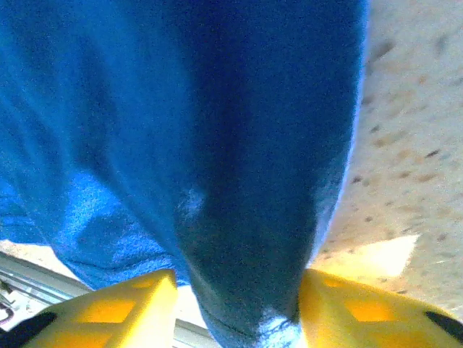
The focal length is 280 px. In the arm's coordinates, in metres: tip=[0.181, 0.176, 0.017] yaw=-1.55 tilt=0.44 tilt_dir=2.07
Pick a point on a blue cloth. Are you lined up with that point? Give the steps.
Blue cloth: at (177, 133)
Where the gripper would land: (236, 282)
Offset right in the picture ≈ -0.017 m
Offset up in the picture ≈ 0.049 m
Picture right, in the arm's axes = (cos(yaw), sin(yaw)) = (cos(-1.55), sin(-1.55)) = (0.021, -1.000)
Picture up, in the arm's axes = (-sin(yaw), cos(yaw)) = (1.000, 0.021)
Move = offset right * picture right + offset up * picture up = -0.017 * (0.021, -1.000) + 0.049 * (1.000, 0.021) = (0.049, 0.018) m
Goal = tip + move = (0.181, 0.176) + (0.049, 0.018) = (0.230, 0.194) m
Distance to move = sqrt(0.049^2 + 0.018^2) = 0.052 m
Lined up (within 0.02 m)? 0.052 >= 0.02, so no
